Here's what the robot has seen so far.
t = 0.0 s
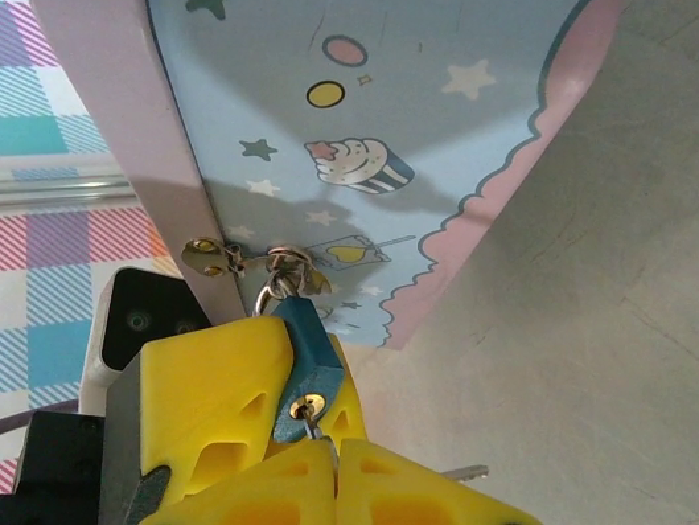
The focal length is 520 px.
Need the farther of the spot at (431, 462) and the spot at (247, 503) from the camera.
spot at (431, 462)
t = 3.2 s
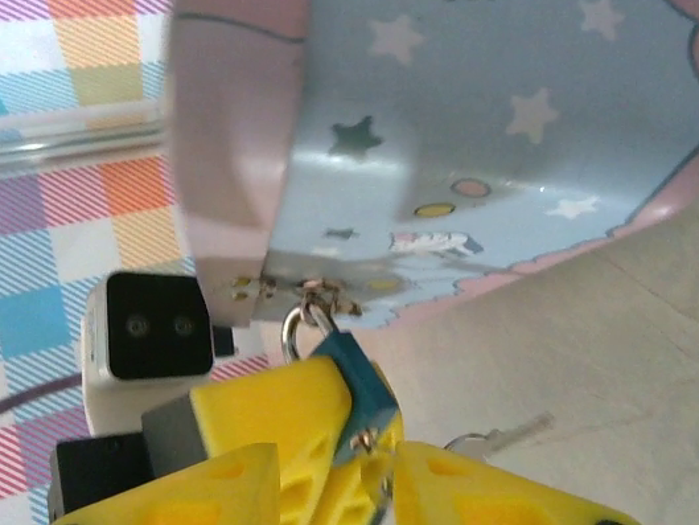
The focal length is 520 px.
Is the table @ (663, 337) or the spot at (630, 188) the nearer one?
spot at (630, 188)
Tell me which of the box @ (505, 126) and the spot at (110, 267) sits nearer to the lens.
box @ (505, 126)
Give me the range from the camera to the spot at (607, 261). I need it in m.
0.163
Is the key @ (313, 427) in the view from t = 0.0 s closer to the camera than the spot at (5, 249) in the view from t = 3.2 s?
Yes
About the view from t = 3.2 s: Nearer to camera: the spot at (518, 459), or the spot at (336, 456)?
spot at (336, 456)
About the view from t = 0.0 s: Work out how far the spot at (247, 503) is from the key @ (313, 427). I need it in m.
0.045
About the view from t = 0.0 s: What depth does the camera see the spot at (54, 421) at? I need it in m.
0.151
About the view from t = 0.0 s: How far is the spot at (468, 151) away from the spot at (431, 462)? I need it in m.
0.238
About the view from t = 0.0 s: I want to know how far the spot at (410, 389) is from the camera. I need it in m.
0.304
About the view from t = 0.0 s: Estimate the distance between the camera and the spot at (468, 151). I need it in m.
0.088
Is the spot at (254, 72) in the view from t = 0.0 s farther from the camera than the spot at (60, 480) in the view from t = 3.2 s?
No
